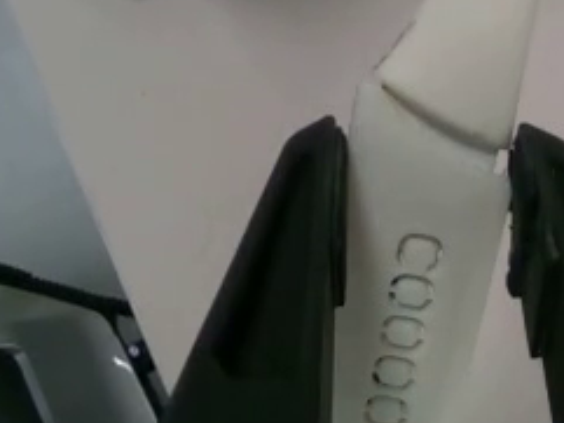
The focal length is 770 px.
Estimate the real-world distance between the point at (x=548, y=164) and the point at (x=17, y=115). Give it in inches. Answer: approximately 43.7 inches
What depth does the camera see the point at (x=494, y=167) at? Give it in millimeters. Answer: approximately 101 millimeters
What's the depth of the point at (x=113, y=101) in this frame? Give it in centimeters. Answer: approximately 28.8 centimeters
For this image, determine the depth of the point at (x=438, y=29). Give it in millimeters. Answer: approximately 97 millimeters
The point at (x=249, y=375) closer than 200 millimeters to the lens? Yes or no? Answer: yes
